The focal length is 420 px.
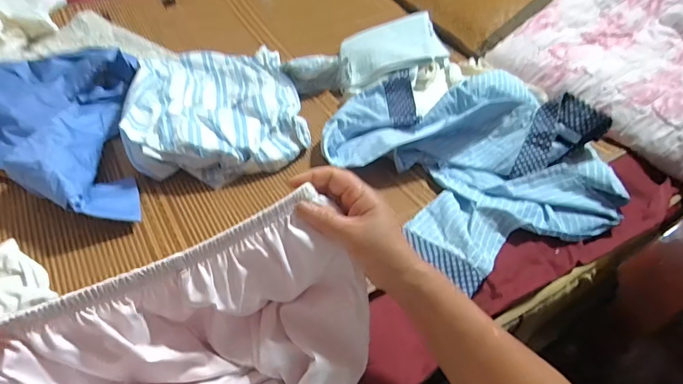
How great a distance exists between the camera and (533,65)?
2.629 feet

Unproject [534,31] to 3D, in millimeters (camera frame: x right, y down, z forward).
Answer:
(376, -312, 826)

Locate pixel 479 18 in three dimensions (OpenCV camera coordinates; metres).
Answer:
(0.307, -0.385, 0.943)

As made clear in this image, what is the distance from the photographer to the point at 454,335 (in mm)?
383

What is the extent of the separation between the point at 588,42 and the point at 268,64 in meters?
0.60

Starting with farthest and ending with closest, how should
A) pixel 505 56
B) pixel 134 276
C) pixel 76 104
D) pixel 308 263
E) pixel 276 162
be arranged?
pixel 505 56 → pixel 76 104 → pixel 276 162 → pixel 308 263 → pixel 134 276

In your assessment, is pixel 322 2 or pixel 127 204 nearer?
pixel 127 204

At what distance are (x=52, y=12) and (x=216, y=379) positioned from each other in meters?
0.94

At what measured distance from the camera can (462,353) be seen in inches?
15.07

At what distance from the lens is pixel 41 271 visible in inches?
20.48

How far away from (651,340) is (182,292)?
65.8 cm

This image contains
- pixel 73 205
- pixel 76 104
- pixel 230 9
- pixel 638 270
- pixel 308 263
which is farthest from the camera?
pixel 230 9

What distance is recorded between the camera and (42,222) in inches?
23.00

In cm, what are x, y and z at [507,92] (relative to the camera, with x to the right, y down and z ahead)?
(28.3, -16.8, 71.7)

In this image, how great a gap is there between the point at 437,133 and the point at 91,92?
61.0cm

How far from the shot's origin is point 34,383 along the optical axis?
0.30 meters

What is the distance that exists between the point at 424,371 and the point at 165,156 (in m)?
0.45

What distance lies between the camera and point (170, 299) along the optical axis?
0.36 metres

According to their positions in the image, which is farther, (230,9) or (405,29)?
(230,9)

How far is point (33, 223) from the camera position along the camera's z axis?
22.86 inches

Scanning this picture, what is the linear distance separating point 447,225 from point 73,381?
44.6 cm

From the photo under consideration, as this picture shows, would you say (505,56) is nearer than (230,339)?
No

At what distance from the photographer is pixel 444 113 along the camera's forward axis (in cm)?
69.7
